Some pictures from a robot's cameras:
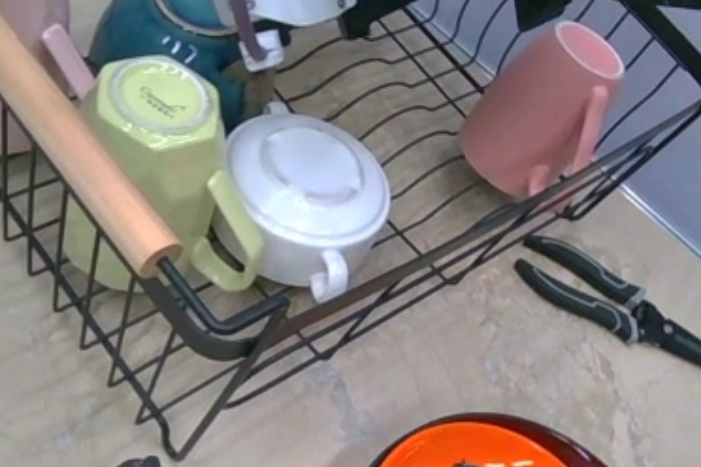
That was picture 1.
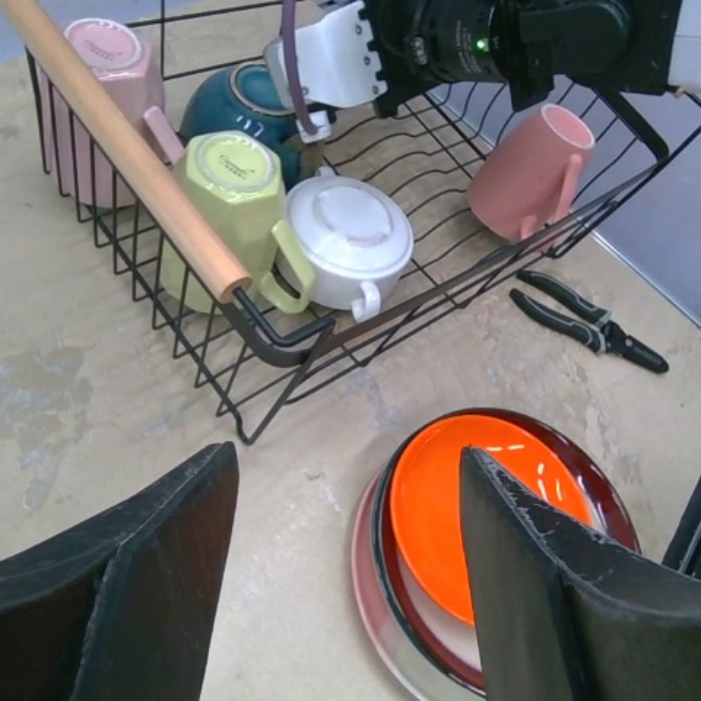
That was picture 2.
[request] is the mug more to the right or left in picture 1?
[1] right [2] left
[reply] 1
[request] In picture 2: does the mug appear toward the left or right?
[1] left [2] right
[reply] 2
